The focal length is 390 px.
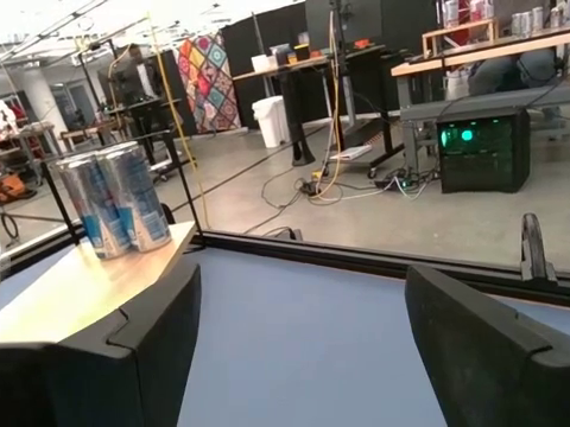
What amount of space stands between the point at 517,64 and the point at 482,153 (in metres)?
0.886

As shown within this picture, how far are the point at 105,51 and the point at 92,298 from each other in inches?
167.62

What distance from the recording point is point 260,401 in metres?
0.286

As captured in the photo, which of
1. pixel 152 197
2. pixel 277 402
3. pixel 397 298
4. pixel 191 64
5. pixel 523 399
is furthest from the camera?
pixel 191 64

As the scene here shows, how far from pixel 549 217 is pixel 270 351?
2044mm

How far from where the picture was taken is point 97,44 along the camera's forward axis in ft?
12.627

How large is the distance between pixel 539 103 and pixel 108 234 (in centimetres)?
243.3

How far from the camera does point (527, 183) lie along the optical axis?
235.8 centimetres

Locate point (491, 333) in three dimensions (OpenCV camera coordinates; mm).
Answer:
(38, 22, 71)

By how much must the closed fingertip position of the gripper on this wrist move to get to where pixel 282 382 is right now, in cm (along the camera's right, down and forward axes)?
(-0.9, 11.4, 19.0)

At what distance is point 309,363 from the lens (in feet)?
1.028

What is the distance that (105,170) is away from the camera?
459 millimetres

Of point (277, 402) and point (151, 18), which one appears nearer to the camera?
point (277, 402)

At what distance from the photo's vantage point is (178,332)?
82mm

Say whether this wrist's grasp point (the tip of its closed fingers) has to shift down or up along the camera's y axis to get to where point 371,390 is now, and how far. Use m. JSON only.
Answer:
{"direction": "down", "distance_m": 0.108}

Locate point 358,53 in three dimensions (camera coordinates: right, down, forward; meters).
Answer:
(0.540, -1.187, 2.863)

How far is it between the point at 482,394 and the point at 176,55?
15.530ft

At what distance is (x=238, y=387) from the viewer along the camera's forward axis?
0.994 ft

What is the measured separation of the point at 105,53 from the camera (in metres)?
3.912

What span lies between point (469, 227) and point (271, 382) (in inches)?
75.98

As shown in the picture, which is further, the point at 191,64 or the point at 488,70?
the point at 191,64

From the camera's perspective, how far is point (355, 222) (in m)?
2.321

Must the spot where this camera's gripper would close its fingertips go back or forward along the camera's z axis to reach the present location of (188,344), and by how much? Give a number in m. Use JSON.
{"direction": "back", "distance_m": 0.020}

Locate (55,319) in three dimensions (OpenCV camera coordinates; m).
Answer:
(-0.243, 0.112, 0.392)

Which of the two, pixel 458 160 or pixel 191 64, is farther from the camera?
pixel 191 64

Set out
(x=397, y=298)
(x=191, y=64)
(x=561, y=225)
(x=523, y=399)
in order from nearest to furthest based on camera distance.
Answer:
1. (x=523, y=399)
2. (x=397, y=298)
3. (x=561, y=225)
4. (x=191, y=64)

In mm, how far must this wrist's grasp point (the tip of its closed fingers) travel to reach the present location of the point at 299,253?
377
